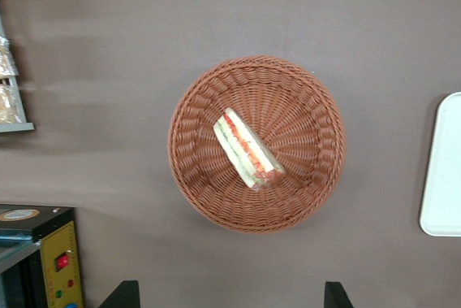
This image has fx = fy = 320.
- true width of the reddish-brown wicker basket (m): 0.293
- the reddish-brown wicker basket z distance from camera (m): 0.546
